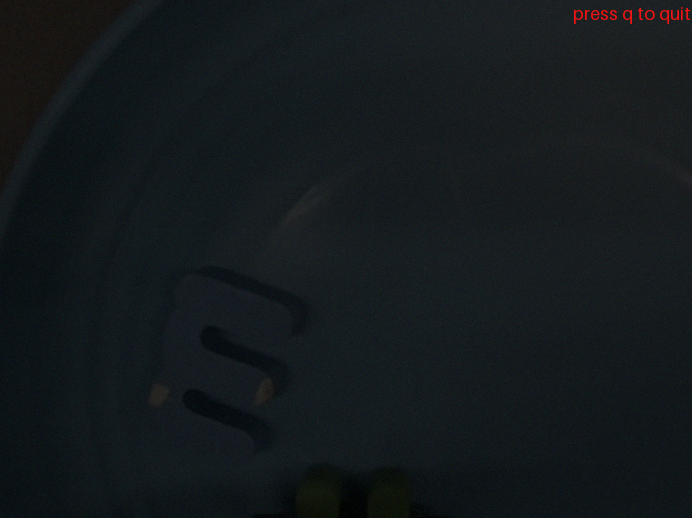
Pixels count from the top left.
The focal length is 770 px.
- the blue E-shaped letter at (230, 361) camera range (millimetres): 150
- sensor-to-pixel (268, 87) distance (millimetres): 143
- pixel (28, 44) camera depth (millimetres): 156
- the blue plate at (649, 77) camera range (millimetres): 135
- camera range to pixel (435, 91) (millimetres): 142
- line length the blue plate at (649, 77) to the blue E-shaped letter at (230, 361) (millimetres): 95
